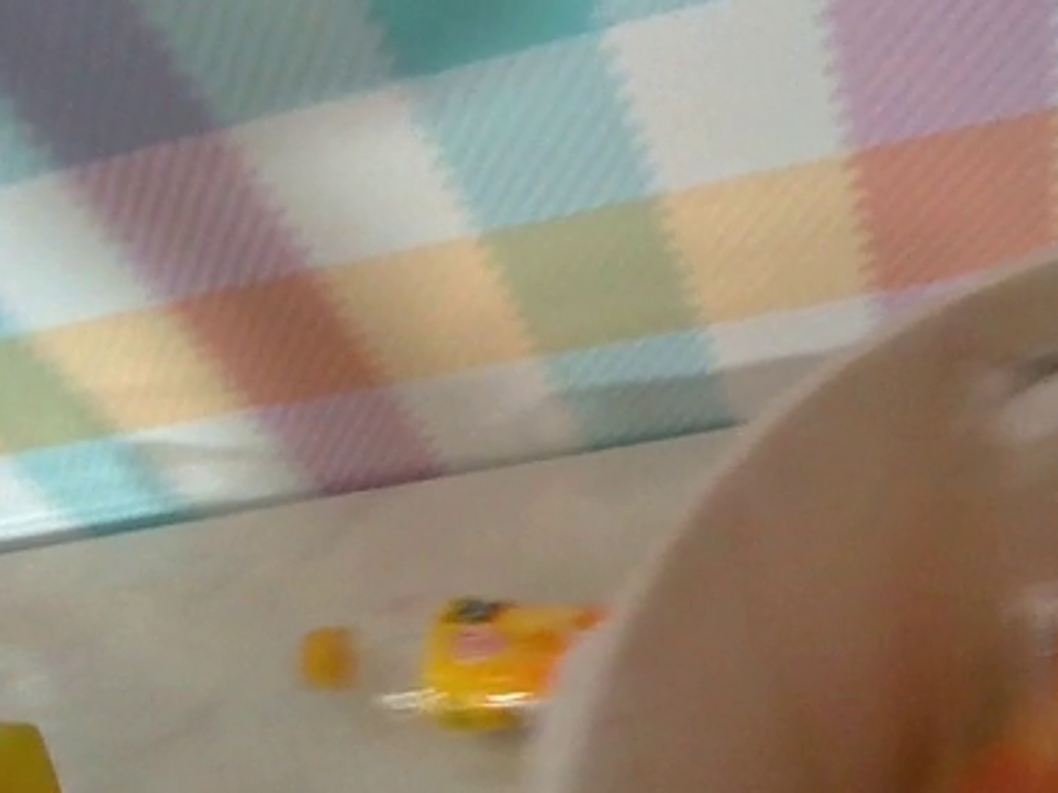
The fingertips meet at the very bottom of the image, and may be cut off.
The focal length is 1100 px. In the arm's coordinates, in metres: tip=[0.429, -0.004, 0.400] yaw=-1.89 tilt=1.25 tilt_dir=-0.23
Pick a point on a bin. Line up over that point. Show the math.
Bin: at (769, 707)
Where the gripper would land: below the image
Gap right in the image ≈ 0.001 m
Gap up in the image ≈ 0.073 m
Image right, in the arm's axes = (cos(yaw), sin(yaw)) = (cos(-1.89), sin(-1.89)) = (-0.314, -0.949)
Image up, in the arm's axes = (-sin(yaw), cos(yaw)) = (0.949, -0.314)
Move = gap right × image right + gap up × image up = 0.001 × (-0.314, -0.949) + 0.073 × (0.949, -0.314) = (0.069, -0.024) m
Goal = tip + move = (0.429, -0.004) + (0.069, -0.024) = (0.498, -0.028) m
Distance to move = √(0.069² + (-0.024)²) = 0.073 m
Lined up to begin with (within 0.02 m)? 0.073 ≥ 0.02, so no
